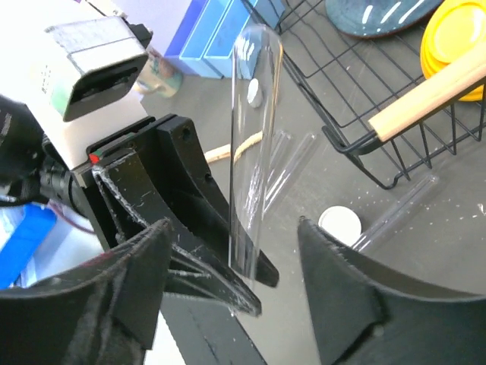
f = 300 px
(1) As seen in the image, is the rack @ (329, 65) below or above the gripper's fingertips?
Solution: Above.
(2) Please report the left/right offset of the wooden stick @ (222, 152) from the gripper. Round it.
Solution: Left 0.03 m.
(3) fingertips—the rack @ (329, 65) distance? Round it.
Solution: 0.43 m.
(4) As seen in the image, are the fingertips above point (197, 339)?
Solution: Yes.
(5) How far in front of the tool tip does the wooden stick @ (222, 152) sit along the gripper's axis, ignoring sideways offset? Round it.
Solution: 0.32 m.
